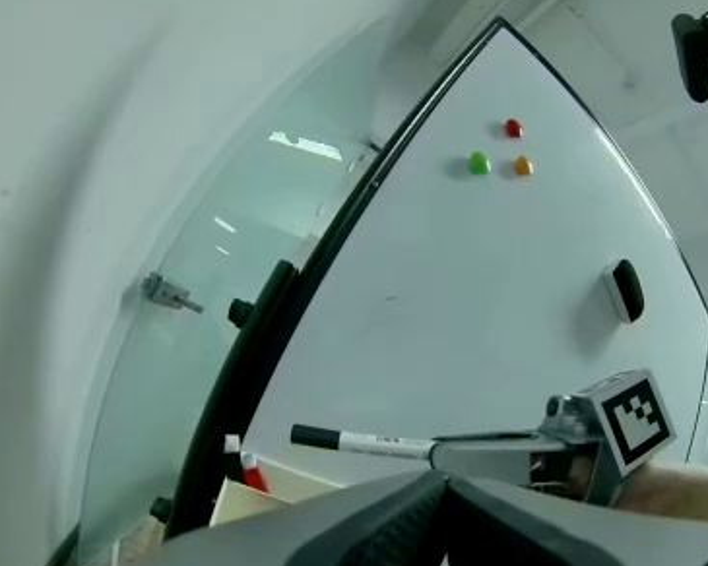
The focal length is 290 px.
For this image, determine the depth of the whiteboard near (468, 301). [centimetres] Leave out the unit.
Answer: 30.5
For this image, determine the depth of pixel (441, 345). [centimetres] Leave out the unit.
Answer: 29.1
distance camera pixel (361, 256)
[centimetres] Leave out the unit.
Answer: 28.7
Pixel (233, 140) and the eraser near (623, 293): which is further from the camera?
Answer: pixel (233, 140)
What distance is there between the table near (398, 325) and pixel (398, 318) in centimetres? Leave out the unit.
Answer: Not visible
